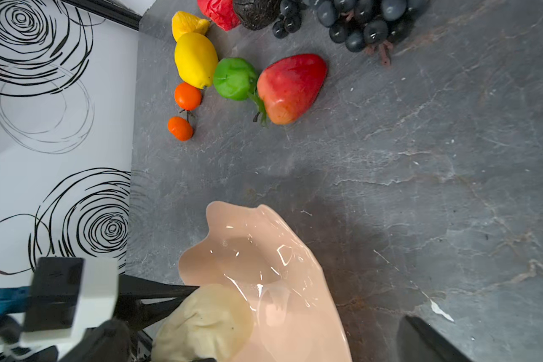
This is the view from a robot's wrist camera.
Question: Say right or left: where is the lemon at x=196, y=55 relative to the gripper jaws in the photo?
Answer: Left.

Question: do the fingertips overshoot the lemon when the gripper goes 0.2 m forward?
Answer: No.

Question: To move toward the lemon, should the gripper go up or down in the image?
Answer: Up.

